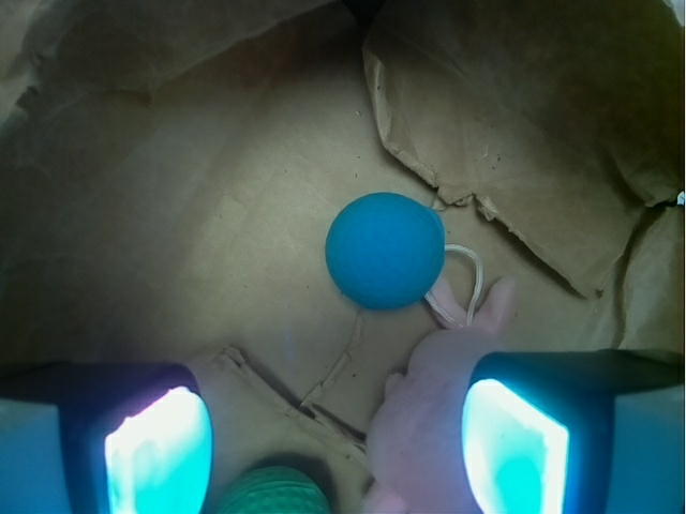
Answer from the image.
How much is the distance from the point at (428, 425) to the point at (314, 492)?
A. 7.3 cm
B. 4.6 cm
B
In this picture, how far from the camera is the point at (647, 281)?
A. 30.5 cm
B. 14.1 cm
B
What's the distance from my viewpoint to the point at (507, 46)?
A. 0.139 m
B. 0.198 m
A
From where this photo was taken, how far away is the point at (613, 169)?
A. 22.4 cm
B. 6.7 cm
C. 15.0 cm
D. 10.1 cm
C
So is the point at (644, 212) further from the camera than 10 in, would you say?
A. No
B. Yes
A
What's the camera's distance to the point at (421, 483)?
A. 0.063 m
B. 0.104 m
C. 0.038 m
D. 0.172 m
B
